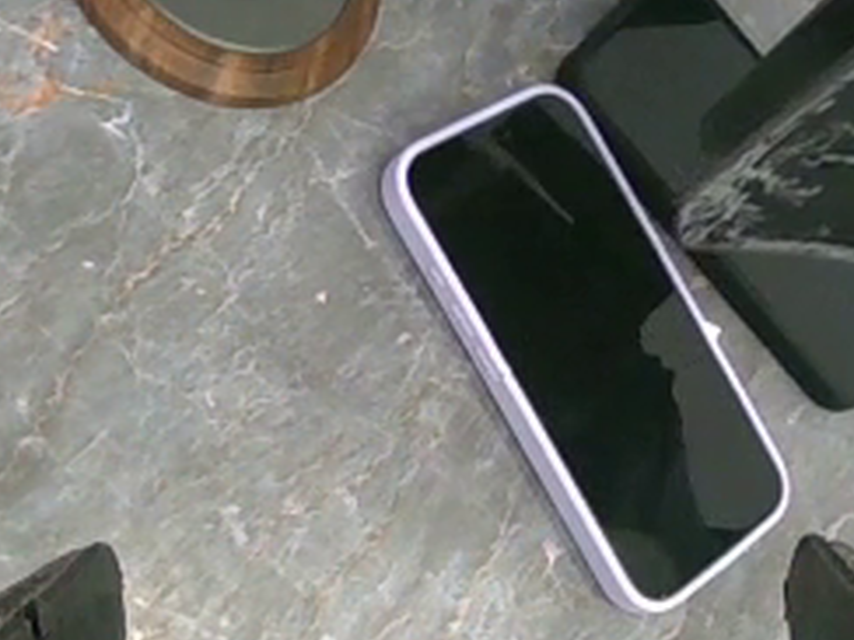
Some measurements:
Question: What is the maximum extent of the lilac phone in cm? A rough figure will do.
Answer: It comes to about 15 centimeters.

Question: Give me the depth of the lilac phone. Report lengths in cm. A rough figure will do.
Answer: It's 40 centimeters away.

